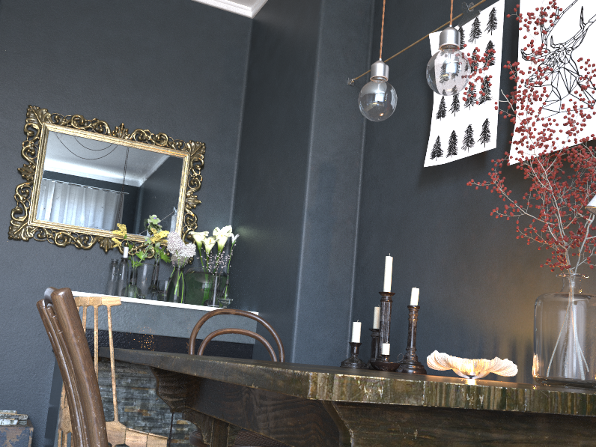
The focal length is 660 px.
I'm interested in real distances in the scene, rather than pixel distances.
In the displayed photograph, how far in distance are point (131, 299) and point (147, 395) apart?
2.63ft

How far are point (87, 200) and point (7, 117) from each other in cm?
62

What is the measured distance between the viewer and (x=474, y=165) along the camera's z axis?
8.37 feet

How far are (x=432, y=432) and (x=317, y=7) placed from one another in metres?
2.85

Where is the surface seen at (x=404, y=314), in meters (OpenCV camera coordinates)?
(0.45, 0.39, 2.81)

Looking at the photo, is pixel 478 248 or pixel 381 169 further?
pixel 381 169

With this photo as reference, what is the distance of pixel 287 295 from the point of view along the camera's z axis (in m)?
3.23

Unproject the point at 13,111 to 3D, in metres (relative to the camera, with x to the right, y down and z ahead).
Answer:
(-1.60, -0.63, 3.77)

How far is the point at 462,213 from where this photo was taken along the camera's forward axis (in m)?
2.57

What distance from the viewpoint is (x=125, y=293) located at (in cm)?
367

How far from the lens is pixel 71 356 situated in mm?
933

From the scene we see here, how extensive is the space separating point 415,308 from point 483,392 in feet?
4.72

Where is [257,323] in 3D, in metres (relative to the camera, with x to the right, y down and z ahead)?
(-0.22, 0.53, 3.54)

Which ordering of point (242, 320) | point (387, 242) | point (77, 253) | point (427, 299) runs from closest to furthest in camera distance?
point (427, 299), point (387, 242), point (242, 320), point (77, 253)

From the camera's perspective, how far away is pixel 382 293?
7.67 feet

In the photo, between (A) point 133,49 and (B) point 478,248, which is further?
(A) point 133,49

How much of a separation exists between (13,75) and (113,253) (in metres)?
1.14

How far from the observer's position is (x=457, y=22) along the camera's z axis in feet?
9.26

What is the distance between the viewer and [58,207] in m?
3.77

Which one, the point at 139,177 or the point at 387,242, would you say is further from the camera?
the point at 139,177

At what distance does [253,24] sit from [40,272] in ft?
6.89

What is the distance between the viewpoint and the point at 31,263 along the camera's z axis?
3684 millimetres

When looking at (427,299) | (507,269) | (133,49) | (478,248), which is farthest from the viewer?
(133,49)
